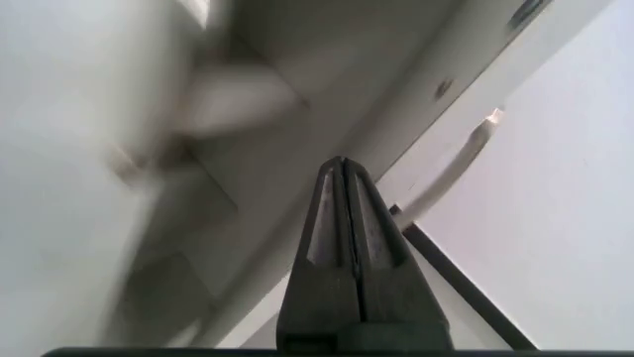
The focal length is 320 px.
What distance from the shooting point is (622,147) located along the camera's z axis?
1.903 feet

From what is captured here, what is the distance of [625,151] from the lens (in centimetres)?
58.0
